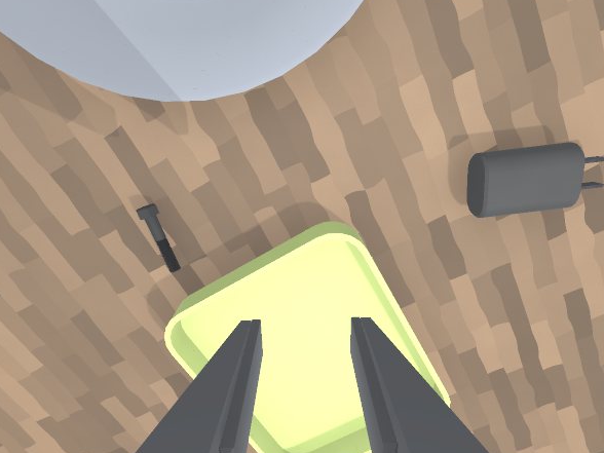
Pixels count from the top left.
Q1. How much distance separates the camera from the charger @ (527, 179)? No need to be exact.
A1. About 15cm.

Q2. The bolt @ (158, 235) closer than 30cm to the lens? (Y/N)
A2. Y.

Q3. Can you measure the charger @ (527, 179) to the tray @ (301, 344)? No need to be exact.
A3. About 15cm.

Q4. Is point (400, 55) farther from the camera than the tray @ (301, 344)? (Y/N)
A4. N.

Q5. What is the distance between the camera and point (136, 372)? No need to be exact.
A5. About 21cm.

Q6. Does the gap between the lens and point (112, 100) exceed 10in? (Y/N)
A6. N.

